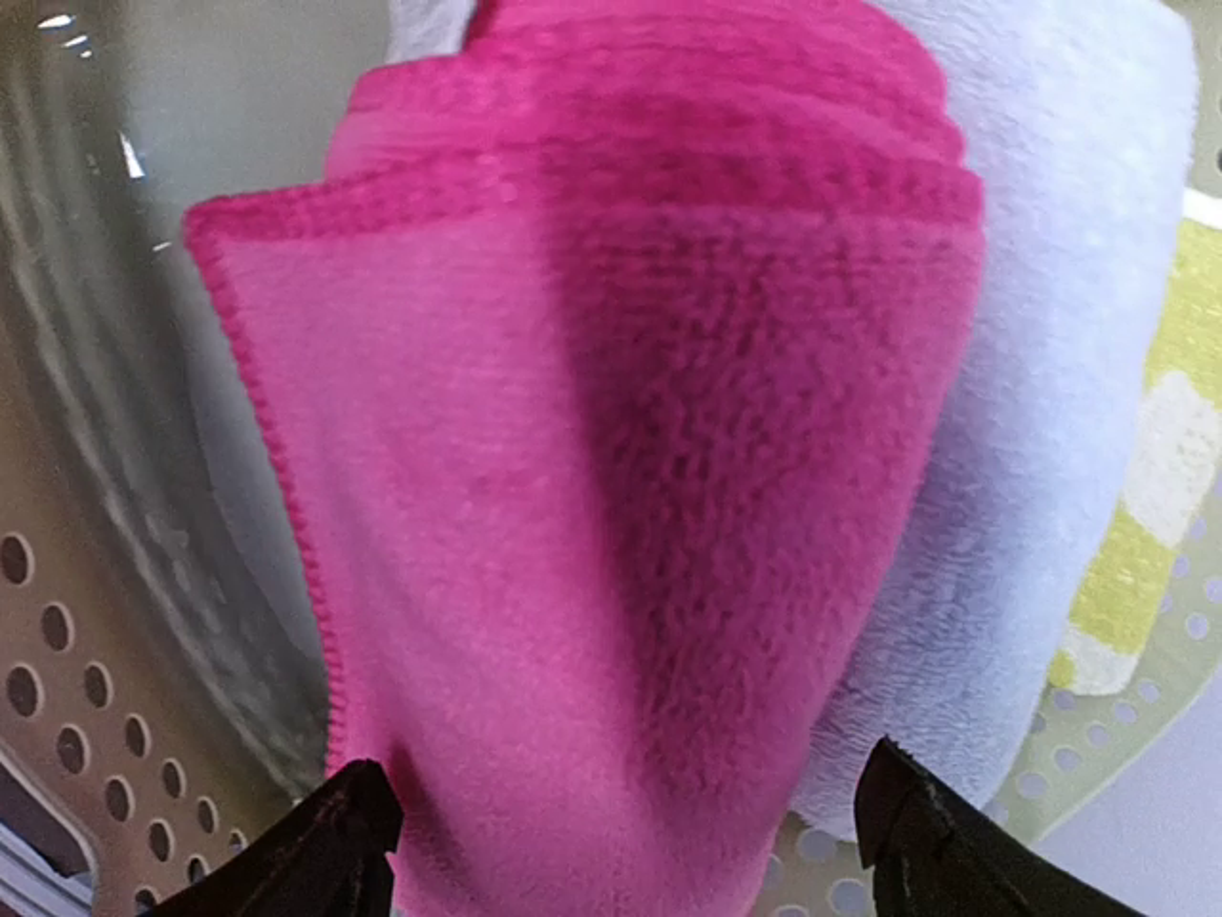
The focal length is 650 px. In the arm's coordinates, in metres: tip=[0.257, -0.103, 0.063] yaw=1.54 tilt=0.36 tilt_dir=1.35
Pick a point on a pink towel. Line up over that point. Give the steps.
Pink towel: pixel (600, 335)
Where the gripper would land: (630, 801)
Offset right in the picture ≈ -0.001 m
Offset up in the picture ≈ 0.074 m
Picture right, in the arm's axes = (cos(yaw), sin(yaw)) = (cos(1.54), sin(1.54)) = (0.031, 1.000)
Picture up, in the arm's axes = (-sin(yaw), cos(yaw)) = (-1.000, 0.031)
Move = offset right × picture right + offset up × picture up = -0.001 × (0.031, 1.000) + 0.074 × (-1.000, 0.031) = (-0.074, 0.001) m
New position = tip + move = (0.257, -0.103) + (-0.074, 0.001) = (0.183, -0.102) m
Distance to move = √((-0.074)² + 0.001²) = 0.074 m
Lined up before the move (within 0.02 m)? 0.074 ≥ 0.02, so no
